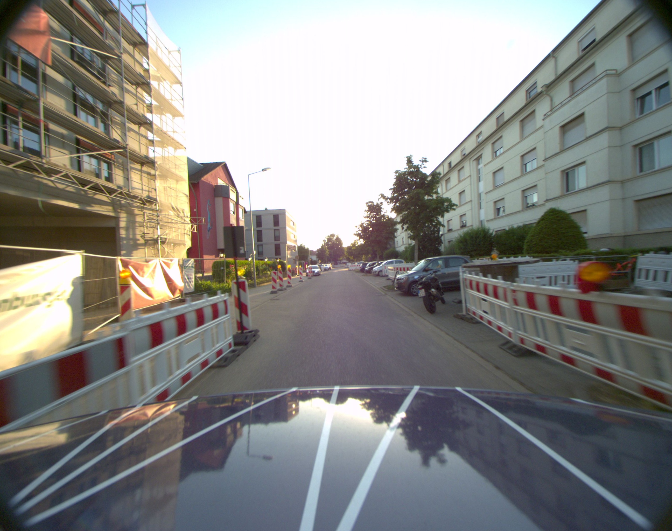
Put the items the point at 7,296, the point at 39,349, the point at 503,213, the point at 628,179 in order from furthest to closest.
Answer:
the point at 503,213, the point at 628,179, the point at 39,349, the point at 7,296

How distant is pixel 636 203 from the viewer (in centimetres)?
1285

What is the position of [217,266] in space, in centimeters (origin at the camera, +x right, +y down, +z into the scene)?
(-1018, -10, 2001)

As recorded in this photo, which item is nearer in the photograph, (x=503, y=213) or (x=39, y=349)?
(x=39, y=349)

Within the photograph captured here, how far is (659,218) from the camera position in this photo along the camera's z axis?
39.4 ft

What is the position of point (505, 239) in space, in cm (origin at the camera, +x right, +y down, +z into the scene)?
(1251, -211, 1759)

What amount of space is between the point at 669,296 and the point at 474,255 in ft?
43.0

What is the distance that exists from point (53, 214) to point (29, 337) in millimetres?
9908

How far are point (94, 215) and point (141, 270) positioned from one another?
5.07 meters

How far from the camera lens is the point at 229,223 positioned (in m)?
25.7

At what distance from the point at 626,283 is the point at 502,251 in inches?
377

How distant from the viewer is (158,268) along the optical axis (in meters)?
9.26

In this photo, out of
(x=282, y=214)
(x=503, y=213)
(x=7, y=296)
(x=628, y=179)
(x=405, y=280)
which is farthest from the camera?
(x=282, y=214)

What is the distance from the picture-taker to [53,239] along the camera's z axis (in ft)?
39.0

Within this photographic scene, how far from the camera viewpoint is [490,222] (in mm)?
25152

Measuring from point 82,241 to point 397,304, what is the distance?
16.1 meters

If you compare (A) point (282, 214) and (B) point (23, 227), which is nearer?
(B) point (23, 227)

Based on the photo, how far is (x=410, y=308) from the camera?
8.06 meters

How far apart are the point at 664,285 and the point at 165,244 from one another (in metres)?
20.2

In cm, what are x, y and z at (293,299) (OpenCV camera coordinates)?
(-210, 152, 1140)

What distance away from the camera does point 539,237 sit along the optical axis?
1268 cm

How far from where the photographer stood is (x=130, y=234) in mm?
11984

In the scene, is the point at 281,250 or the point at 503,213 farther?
the point at 281,250
